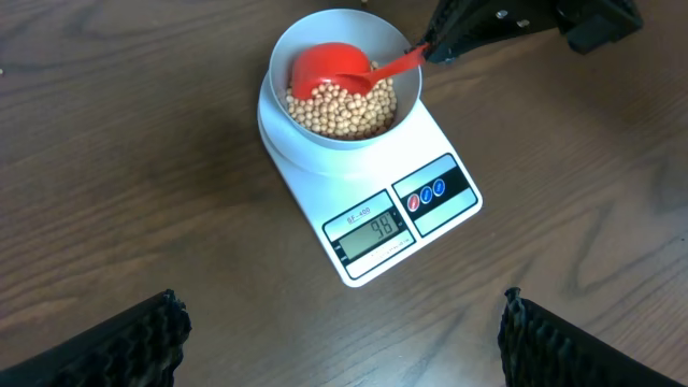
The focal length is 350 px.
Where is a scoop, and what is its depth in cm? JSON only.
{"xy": [333, 62], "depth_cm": 25.1}
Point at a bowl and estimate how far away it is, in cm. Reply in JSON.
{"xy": [347, 26], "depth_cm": 29.6}
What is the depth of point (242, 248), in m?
0.308
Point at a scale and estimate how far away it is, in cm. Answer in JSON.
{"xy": [385, 194], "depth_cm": 31.2}
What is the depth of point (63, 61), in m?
0.338
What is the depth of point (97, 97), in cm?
33.2
